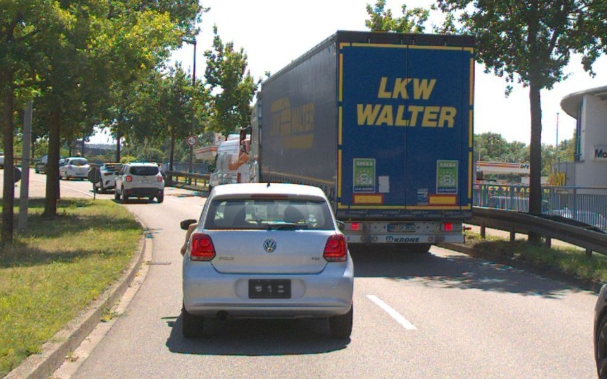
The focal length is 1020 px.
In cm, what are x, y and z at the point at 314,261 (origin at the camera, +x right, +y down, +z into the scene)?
(10, 63, 946)

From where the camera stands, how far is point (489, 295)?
13689 millimetres

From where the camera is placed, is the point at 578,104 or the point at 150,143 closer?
the point at 578,104

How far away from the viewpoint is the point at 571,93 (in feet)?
151

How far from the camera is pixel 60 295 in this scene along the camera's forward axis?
11.5 metres

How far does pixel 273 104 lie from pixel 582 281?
1472 centimetres

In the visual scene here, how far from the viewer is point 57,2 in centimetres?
1716

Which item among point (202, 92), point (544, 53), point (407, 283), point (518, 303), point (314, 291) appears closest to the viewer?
point (314, 291)

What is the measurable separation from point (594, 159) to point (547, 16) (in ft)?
89.9

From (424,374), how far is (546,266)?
29.5 ft

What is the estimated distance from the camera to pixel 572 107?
49.7 metres

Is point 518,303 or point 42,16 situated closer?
point 518,303

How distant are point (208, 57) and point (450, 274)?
40.8 m

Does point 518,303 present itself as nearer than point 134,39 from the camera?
Yes

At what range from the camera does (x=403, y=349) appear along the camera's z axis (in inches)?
370

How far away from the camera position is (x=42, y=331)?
9.11 metres

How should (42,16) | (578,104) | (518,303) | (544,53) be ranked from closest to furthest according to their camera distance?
(518,303), (42,16), (544,53), (578,104)

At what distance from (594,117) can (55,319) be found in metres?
38.4

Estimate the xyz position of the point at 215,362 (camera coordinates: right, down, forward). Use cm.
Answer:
(-73, 137, 857)

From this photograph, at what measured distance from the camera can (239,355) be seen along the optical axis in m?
8.98

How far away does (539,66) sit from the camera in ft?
65.1

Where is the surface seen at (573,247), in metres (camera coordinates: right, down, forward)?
(5.17, 1.05, 19.44)

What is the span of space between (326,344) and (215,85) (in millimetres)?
46116
